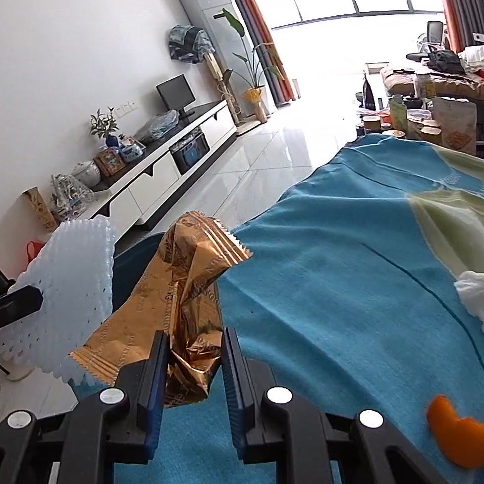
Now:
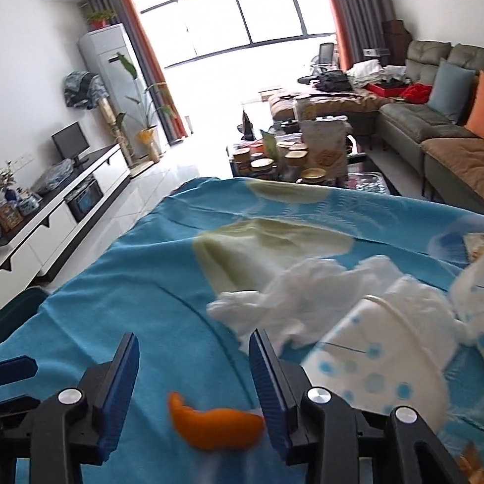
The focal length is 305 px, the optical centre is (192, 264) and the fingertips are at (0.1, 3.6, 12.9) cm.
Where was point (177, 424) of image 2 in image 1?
[437, 434]
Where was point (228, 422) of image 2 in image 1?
out of view
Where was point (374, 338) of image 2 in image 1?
out of view
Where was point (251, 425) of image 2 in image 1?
out of view
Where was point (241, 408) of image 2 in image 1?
out of view
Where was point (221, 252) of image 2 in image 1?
[447, 220]
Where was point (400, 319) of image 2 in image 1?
out of view
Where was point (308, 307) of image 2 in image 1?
out of view
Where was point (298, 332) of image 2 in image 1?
out of view
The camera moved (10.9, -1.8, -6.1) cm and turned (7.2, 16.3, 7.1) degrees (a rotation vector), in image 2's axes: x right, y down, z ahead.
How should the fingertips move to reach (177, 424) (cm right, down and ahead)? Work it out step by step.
Match in image 1: (437, 434)
Lens distortion: too large to triangulate
Depth by eye ≈ 16.7 cm
Right of the camera ≈ -0.9 cm
Down from the camera ≈ 9.7 cm
Offset = (right, down, depth) - fingertips = (-0.9, 9.7, 16.7) - (0.1, 3.6, 12.9) = (-1.0, 6.1, 3.8) cm
If I closed now, would that point be between the fingertips? no
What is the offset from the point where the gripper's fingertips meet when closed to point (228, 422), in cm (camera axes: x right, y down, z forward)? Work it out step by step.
Match in image 1: out of view, so can't triangulate
Depth by eye ≈ 15.5 cm
Right of the camera ≈ 2.0 cm
Down from the camera ≈ 8.9 cm
Offset = (right, down, depth) - fingertips = (2.0, 8.9, 15.5) - (0.1, 3.6, 12.9) = (1.9, 5.3, 2.6) cm
If I closed now, would that point be between the fingertips? no
